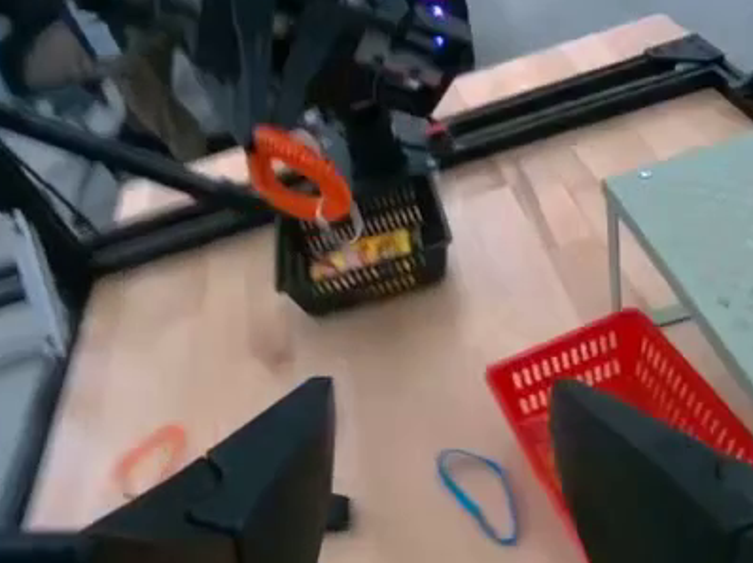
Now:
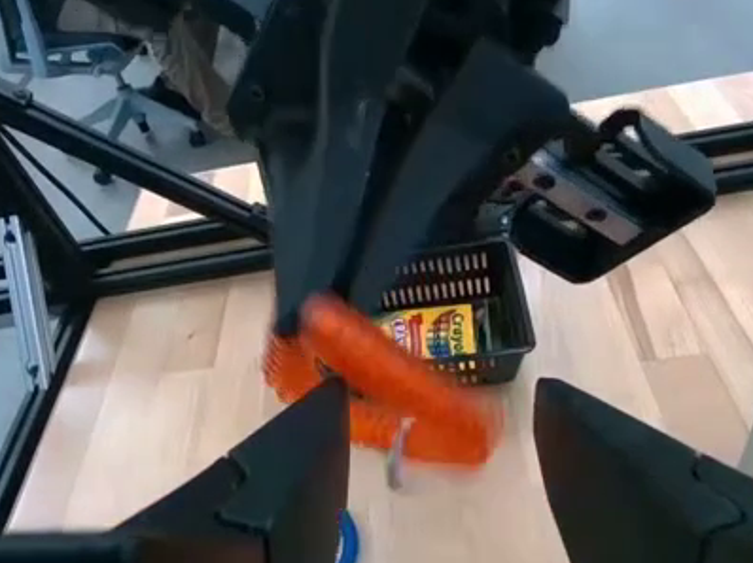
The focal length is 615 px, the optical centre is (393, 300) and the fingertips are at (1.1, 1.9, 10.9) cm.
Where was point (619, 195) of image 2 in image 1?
[428, 59]
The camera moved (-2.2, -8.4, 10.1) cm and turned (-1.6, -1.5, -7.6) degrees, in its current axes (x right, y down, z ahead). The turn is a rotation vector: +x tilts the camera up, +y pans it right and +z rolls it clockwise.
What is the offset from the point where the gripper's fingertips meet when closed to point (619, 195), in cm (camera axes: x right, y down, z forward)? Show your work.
In image 1: (428, 59)
Lens distortion: small
With the camera's turn undone = (428, 59) rotated by (1.6, 1.5, 7.6) degrees = (478, 46)
Shift in y = 46 - 195 = -149 px
Pixels from centre = 46 - 300 = -254 px
Depth = (focal length * move down - pixels from centre * move ahead) / shift = (615 * (-8.4) - (-254) * 10.1) / (-149) = (-5166 - (-2565.4)) / (-149) = -2600.6 / (-149) = 17.5 cm
Right of the camera = (x - centre x) * depth / focal length = (619 - 393) * 17.5 / 615 = 6.4 cm
Down from the camera = (y - centre y) * depth / focal length = (195 - 300) * 17.5 / 615 = -3.0 cm
From the fingertips = (right, down, depth) - fingertips = (6.4, -3.0, 17.5) - (1.1, 1.9, 10.9) = (5.3, -4.9, 6.6) cm
Between the fingers? no
